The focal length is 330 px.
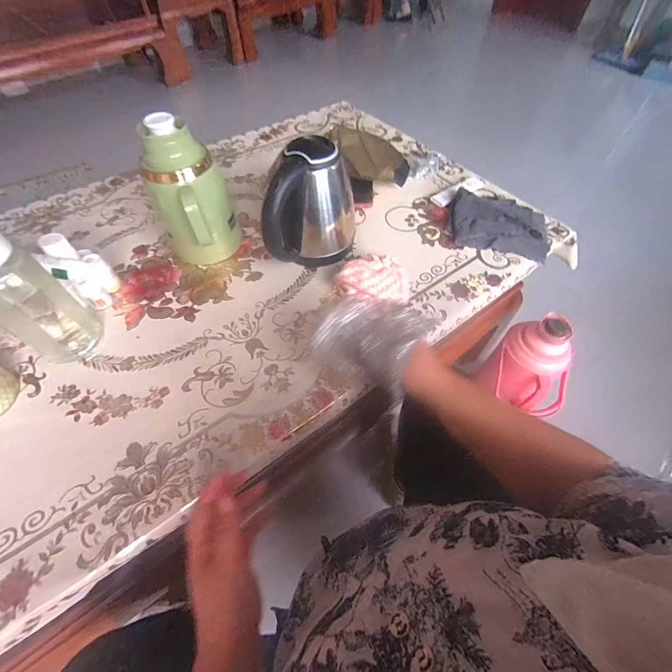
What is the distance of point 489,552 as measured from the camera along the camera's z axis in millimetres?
247

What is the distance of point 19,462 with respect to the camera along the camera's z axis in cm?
42.3

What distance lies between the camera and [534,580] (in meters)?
0.21

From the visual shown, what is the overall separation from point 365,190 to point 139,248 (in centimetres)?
48.6

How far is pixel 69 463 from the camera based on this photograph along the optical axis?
42.2cm

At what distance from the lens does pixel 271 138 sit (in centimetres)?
89.5

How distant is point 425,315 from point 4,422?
64.7 cm

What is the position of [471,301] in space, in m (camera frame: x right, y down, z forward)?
(0.245, -0.061, 0.588)

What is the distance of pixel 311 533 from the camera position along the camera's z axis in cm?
75.3

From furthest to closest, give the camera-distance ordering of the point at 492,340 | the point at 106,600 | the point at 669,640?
1. the point at 492,340
2. the point at 106,600
3. the point at 669,640

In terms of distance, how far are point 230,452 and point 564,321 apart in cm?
72.3

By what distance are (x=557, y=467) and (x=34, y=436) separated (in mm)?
657

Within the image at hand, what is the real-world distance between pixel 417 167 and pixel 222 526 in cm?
81.7

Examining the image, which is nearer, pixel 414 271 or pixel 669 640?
pixel 669 640

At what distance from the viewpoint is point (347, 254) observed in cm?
64.8

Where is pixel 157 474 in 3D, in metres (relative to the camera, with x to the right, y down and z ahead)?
(-0.229, 0.178, 0.419)

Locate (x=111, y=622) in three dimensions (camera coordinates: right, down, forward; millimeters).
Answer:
(-380, 484, 552)

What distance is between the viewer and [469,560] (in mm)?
246

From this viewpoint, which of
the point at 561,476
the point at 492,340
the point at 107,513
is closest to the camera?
the point at 561,476

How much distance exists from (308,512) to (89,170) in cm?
145.1

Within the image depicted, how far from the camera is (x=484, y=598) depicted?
8.75 inches

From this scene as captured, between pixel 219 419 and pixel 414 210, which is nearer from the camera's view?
pixel 219 419

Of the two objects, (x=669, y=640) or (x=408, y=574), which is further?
(x=408, y=574)
